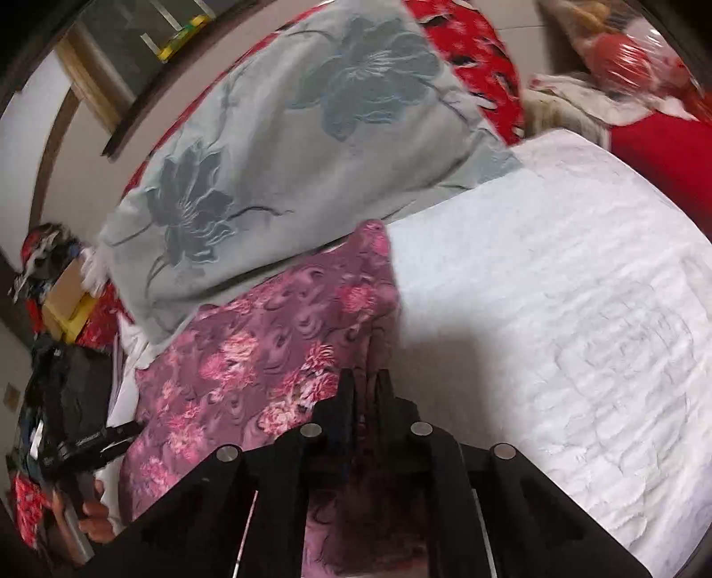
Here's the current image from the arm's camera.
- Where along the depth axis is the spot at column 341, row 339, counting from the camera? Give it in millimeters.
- 152 mm
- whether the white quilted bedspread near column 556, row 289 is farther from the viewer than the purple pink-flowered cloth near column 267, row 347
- nope
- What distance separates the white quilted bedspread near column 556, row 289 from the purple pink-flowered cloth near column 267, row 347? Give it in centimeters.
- 19.6 cm
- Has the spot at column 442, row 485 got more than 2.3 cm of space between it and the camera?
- yep
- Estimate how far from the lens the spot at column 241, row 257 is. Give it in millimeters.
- 299 mm
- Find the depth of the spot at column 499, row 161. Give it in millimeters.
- 229 mm
